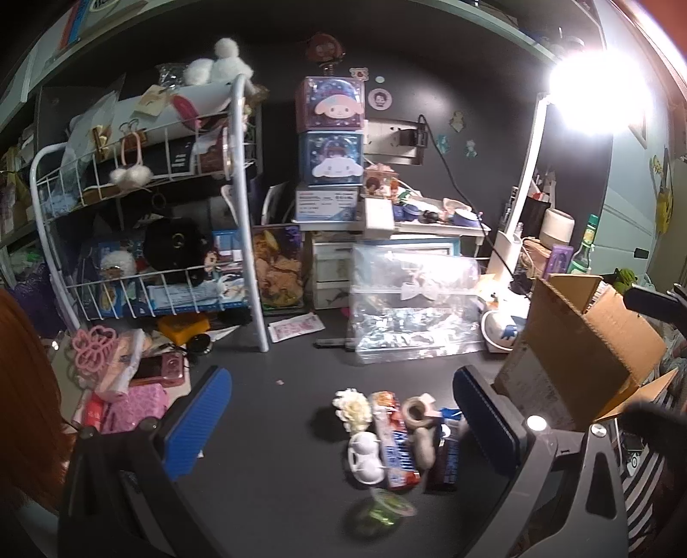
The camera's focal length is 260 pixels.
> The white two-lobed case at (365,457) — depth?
approximately 0.230 m
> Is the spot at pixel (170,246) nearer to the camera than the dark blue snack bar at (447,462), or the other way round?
the dark blue snack bar at (447,462)
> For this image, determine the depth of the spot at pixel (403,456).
approximately 0.226 m
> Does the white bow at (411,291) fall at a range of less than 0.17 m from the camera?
no
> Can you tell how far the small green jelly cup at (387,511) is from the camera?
approximately 0.169 m
